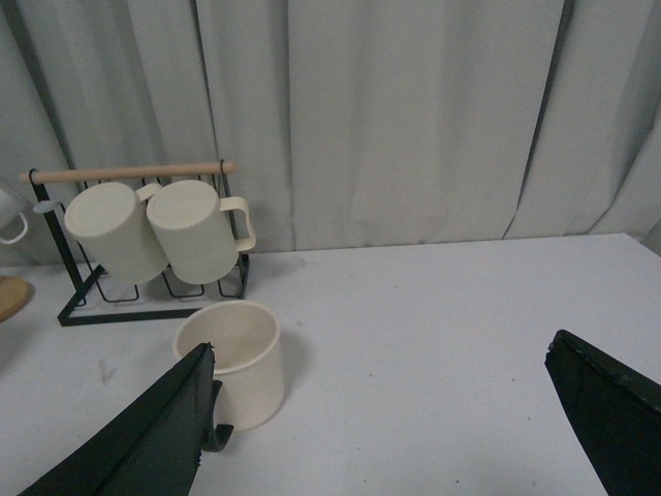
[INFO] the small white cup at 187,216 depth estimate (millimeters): 421
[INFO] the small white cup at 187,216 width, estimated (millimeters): 99
